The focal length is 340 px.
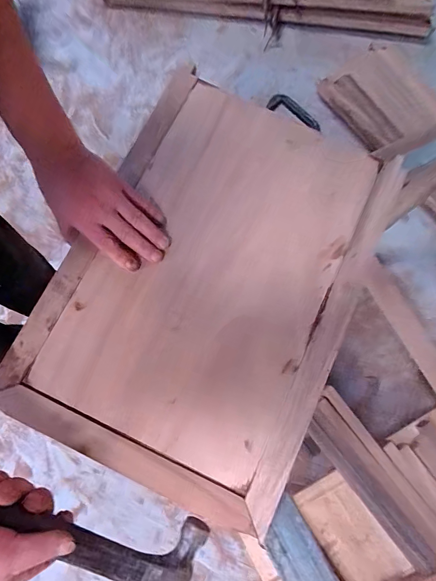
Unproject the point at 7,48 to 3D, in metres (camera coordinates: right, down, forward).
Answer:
(-0.198, -0.225, 0.328)

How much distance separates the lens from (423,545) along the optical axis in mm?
807

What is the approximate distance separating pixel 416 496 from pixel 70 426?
2.930ft

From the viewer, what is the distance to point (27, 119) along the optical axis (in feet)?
1.168

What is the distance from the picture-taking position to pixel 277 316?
416mm

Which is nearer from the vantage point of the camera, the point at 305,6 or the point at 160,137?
the point at 160,137

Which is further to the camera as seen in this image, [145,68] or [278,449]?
[145,68]

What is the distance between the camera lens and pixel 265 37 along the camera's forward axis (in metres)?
1.477

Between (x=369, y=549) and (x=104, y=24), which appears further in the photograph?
(x=104, y=24)

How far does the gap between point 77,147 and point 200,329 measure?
0.244m

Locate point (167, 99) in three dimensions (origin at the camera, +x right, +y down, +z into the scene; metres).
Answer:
(-0.069, -0.250, 0.472)

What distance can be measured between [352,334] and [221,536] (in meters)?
0.766

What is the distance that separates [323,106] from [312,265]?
1.211 metres

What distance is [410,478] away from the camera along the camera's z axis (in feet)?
2.782

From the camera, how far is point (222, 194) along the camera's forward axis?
1.513 ft

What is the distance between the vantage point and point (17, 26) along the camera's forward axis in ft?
1.062

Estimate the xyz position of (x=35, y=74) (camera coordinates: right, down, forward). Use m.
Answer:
(-0.181, -0.211, 0.344)

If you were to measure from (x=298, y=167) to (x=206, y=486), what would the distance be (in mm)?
413

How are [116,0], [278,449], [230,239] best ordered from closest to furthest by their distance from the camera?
[278,449] < [230,239] < [116,0]

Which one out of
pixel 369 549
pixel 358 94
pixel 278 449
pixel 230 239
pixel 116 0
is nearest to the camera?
pixel 278 449

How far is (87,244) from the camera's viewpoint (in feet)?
1.327

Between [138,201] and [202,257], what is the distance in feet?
0.334

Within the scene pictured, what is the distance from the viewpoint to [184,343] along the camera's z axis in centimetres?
40.2
